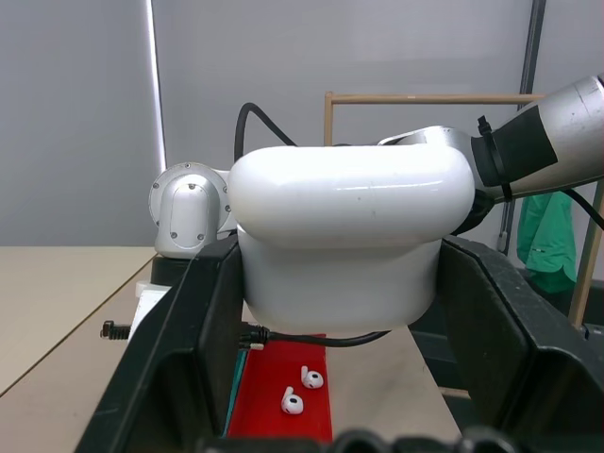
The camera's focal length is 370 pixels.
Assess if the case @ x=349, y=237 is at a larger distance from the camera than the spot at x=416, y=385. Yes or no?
no
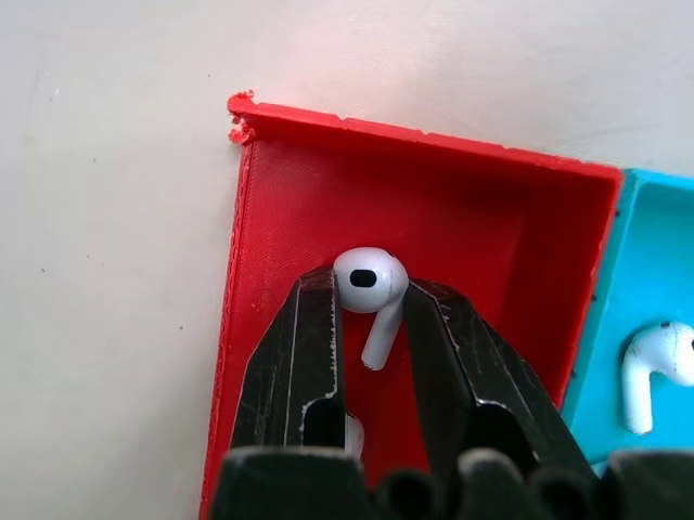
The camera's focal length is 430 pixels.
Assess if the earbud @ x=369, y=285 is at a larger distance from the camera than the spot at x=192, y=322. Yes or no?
no
